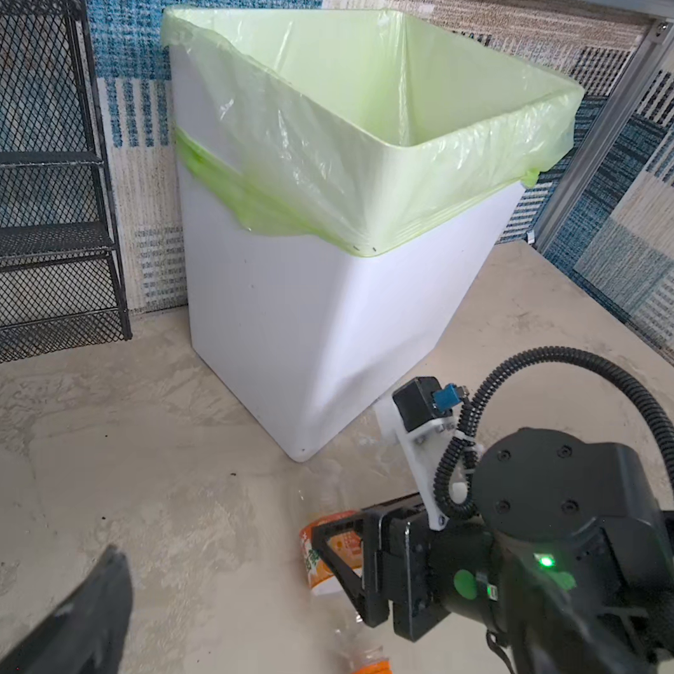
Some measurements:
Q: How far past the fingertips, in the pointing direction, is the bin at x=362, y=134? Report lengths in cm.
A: 16.9
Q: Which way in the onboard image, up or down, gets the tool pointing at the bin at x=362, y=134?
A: up
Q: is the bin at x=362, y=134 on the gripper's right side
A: yes
